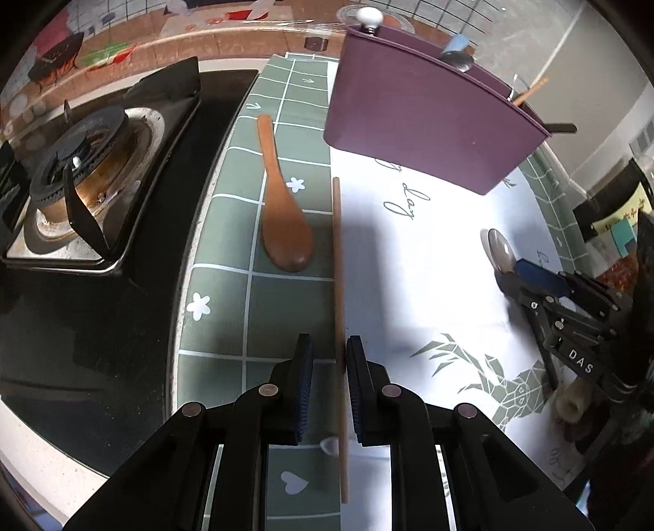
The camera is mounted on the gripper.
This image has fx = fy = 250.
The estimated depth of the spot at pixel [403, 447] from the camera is 53 millimeters.
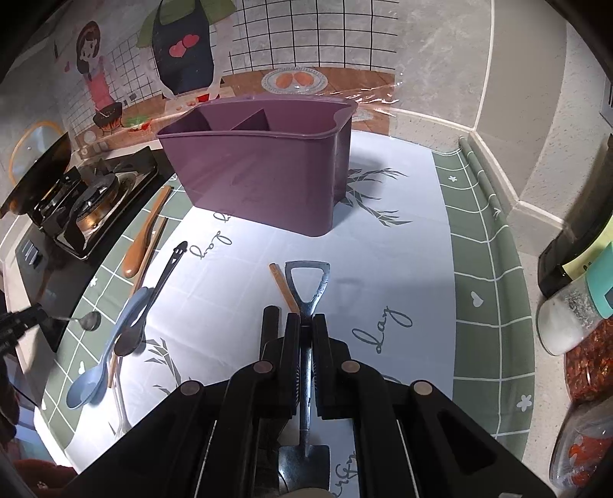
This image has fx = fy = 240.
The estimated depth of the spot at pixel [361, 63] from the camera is 260 millimeters.
